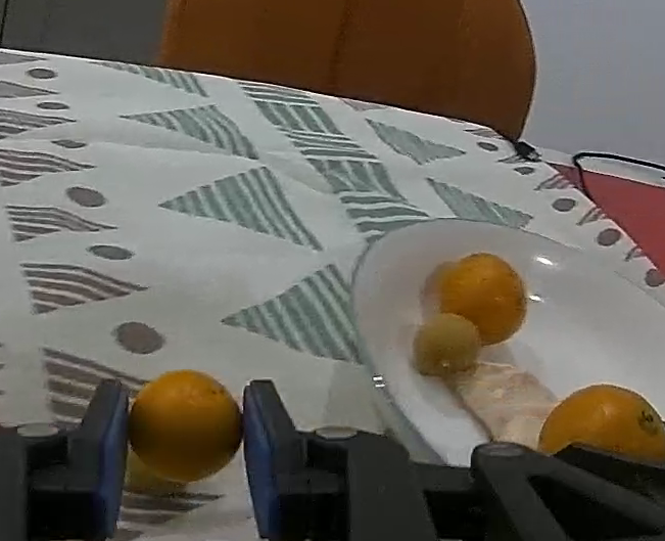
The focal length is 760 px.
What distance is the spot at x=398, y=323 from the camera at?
approximately 313 mm
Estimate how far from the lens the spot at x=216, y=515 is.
approximately 225 mm
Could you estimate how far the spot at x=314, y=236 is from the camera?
approximately 373 mm
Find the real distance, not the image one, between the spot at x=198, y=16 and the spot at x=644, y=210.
approximately 427 mm
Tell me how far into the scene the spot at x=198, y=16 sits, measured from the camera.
approximately 640 mm
